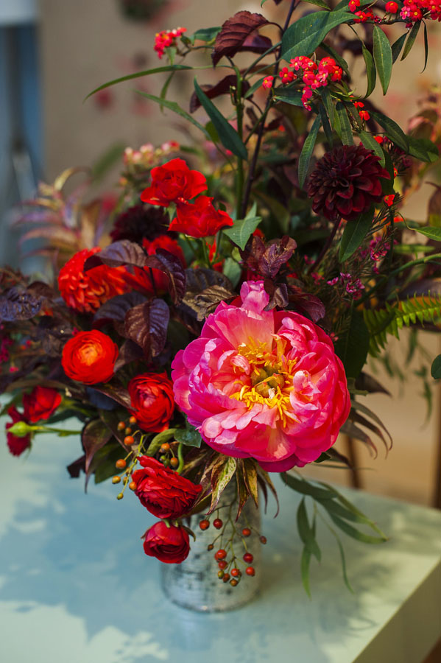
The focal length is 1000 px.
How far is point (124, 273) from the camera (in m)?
0.945
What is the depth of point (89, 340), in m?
0.895
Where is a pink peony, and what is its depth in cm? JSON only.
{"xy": [263, 383], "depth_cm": 81.7}
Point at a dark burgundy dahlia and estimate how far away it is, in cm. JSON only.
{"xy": [346, 182], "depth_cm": 80.5}
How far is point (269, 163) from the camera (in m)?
1.052
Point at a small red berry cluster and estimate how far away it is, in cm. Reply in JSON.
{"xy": [231, 559], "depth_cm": 87.2}
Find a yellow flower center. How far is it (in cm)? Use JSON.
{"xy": [266, 378], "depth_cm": 82.2}
